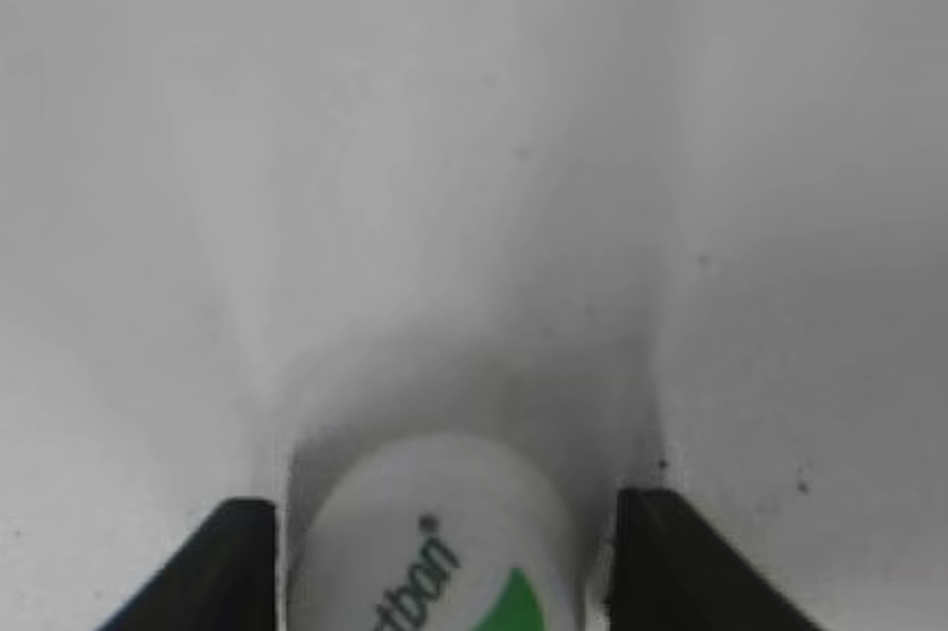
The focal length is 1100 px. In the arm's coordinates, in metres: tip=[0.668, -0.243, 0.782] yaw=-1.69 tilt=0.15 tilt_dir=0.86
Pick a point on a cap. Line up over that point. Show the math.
Cap: at (433, 620)
Where the gripper would land: (448, 578)
Error right in the picture ≈ 0.001 m
Error up in the picture ≈ 0.004 m
Picture right, in the arm's axes = (cos(yaw), sin(yaw)) = (cos(-1.69), sin(-1.69)) = (-0.119, -0.993)
Picture up, in the arm's axes = (-sin(yaw), cos(yaw)) = (0.993, -0.119)
Move = error right · picture right + error up · picture up = 0.001 · (-0.119, -0.993) + 0.004 · (0.993, -0.119) = (0.004, -0.001) m
New position = tip + move = (0.668, -0.243) + (0.004, -0.001) = (0.672, -0.244) m
Length of the move = √(0.004² + (-0.001)²) = 0.004 m
Already lined up (within 0.02 m)? 0.004 < 0.02, so yes
